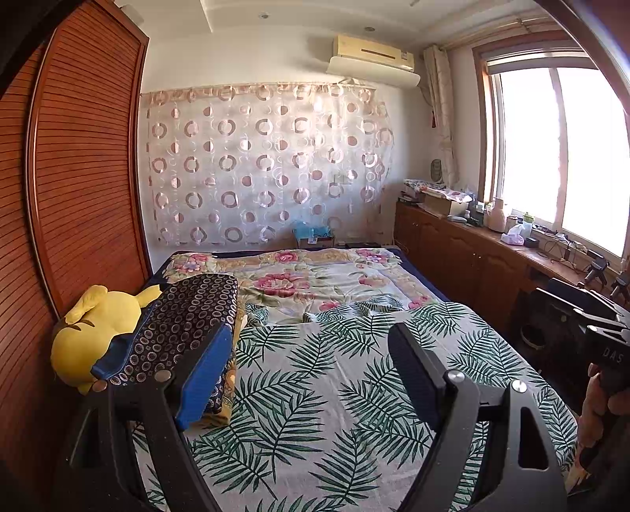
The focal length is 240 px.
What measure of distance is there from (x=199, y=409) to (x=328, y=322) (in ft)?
1.325

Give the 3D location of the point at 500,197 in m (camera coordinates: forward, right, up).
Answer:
(1.454, 1.552, 0.543)

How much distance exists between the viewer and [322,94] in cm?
171.6

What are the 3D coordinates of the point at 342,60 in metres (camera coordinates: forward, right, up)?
(1.412, 0.272, 1.624)

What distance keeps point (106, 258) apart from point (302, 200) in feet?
5.347

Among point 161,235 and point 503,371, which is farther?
point 161,235

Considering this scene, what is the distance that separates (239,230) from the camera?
2043 mm

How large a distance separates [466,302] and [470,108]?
65.20 inches

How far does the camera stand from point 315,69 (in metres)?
1.609

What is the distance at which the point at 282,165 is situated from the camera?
1913mm

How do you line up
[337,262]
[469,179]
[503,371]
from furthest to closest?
1. [469,179]
2. [337,262]
3. [503,371]

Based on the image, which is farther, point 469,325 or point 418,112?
point 418,112

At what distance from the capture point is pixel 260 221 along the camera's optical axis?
205.5cm

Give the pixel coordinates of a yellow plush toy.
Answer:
(98, 331)

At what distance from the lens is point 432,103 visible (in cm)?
171.2

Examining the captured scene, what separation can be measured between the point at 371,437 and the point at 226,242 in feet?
6.659

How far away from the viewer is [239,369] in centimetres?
34.3

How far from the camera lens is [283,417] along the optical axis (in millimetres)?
269
